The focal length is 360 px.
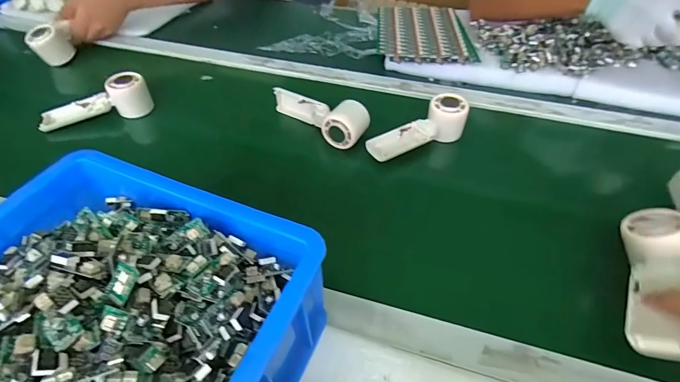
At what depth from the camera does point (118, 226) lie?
28.2cm

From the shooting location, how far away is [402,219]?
0.63 meters

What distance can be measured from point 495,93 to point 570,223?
329 millimetres

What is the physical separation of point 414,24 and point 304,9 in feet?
1.55

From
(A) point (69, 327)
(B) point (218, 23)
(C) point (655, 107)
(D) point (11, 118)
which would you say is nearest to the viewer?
(A) point (69, 327)

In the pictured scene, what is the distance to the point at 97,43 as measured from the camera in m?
0.72

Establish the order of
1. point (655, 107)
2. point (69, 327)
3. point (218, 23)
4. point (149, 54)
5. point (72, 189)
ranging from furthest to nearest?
1. point (218, 23)
2. point (149, 54)
3. point (655, 107)
4. point (72, 189)
5. point (69, 327)

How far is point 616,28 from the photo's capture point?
0.55 metres

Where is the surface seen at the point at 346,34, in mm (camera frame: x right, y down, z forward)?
(13, -331, 770)

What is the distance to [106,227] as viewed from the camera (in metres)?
0.28

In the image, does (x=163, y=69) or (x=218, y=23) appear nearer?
(x=163, y=69)

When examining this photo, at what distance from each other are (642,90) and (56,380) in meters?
0.81

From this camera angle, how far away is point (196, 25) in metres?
0.89

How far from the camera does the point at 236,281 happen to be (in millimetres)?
283

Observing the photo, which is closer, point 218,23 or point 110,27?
point 110,27

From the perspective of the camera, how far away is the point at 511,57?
0.63 m

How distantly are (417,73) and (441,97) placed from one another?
145mm

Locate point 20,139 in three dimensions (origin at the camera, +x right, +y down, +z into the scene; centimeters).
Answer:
(-100.5, -16.1, 114.0)

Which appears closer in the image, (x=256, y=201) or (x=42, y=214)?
(x=42, y=214)

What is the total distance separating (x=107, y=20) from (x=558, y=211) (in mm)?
998

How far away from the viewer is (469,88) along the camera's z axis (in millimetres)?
660

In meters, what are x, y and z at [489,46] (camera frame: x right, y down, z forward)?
(0.277, -0.268, 0.674)

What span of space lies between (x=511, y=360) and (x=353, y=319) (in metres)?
0.15
